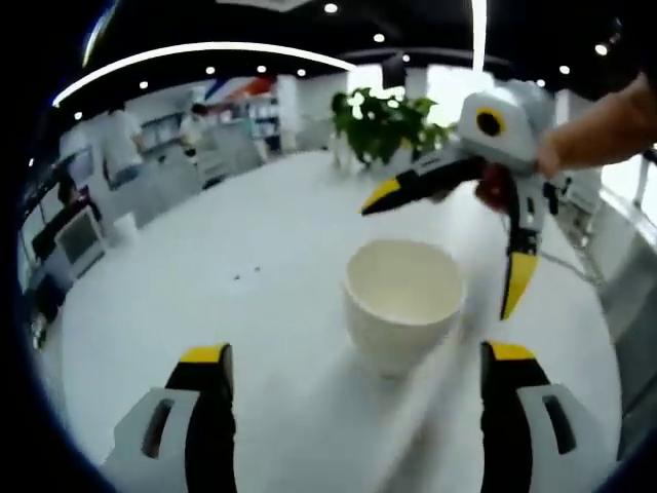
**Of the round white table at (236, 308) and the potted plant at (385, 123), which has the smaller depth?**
The round white table.

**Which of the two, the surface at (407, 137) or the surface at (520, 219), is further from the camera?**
The surface at (407, 137).

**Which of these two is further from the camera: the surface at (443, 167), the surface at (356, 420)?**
The surface at (443, 167).

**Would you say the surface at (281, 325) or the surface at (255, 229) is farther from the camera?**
The surface at (255, 229).

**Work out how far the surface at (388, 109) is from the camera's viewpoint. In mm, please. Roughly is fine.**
494 mm.

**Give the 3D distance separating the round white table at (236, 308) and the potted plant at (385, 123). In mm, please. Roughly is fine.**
566 mm.

